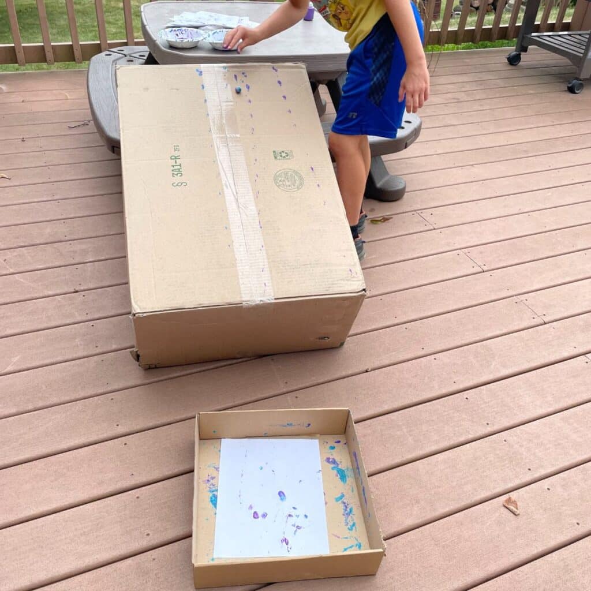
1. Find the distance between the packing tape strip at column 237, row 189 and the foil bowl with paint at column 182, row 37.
0.68 m.
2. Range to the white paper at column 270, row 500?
1.87 m.
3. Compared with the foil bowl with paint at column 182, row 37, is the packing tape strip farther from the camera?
No.
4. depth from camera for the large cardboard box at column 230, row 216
2.05 m.
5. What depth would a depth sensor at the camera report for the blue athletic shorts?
2.15 m.
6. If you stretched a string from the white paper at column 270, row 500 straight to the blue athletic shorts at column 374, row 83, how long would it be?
1.07 m.
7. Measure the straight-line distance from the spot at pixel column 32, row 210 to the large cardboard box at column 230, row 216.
0.87 m.
